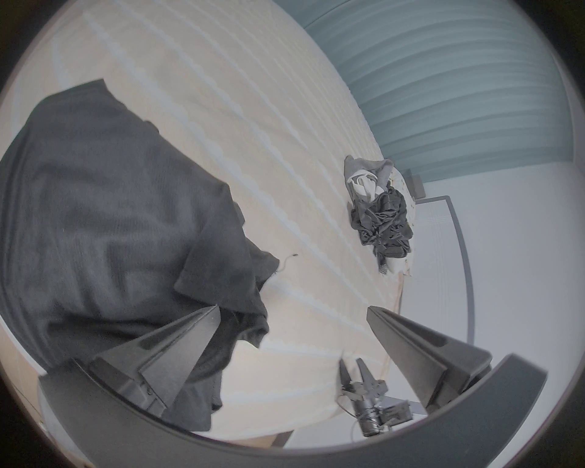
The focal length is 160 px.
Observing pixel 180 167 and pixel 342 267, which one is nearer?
pixel 180 167

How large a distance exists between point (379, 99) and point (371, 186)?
1.20m

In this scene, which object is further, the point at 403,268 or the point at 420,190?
the point at 420,190

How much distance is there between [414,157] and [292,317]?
1.72m

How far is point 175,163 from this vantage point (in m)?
0.10

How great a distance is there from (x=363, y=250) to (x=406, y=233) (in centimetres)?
18.9

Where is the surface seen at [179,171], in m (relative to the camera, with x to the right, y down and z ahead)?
(-0.090, -0.051, 0.106)

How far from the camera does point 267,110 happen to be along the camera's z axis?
209 mm

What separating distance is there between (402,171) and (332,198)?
5.154ft

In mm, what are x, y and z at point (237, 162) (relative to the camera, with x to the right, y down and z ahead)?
(-63, -84, 170)

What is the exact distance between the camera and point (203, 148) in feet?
0.46

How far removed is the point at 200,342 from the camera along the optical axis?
69mm

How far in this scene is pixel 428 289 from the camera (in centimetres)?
72.2

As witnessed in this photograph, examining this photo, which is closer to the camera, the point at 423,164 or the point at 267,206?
the point at 267,206

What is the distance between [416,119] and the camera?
2.901 feet

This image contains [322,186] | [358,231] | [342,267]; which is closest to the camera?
[322,186]

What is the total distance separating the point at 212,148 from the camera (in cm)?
14.7

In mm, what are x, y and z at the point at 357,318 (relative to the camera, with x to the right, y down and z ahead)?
(175, 225, 371)

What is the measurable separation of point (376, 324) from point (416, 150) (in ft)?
5.57

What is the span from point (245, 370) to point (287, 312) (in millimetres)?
93

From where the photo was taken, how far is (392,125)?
3.380ft

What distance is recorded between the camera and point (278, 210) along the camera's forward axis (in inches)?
8.19

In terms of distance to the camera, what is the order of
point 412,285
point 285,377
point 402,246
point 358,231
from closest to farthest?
1. point 285,377
2. point 358,231
3. point 402,246
4. point 412,285
